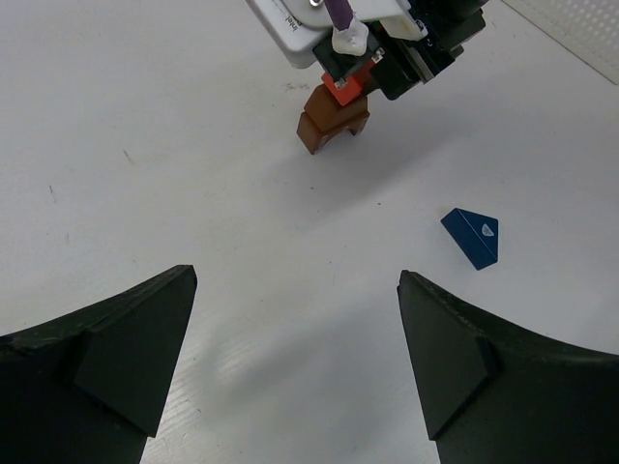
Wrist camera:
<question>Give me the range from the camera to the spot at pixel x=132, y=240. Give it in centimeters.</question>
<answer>29.8</answer>
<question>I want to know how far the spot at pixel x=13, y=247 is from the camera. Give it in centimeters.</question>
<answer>28.1</answer>
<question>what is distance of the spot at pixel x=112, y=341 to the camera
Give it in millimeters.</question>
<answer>90</answer>
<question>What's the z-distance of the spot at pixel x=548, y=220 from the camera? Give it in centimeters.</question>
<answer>37.8</answer>
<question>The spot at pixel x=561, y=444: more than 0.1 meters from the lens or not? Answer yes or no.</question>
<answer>no</answer>
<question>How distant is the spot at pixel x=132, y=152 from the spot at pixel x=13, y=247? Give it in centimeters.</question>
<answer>11.5</answer>
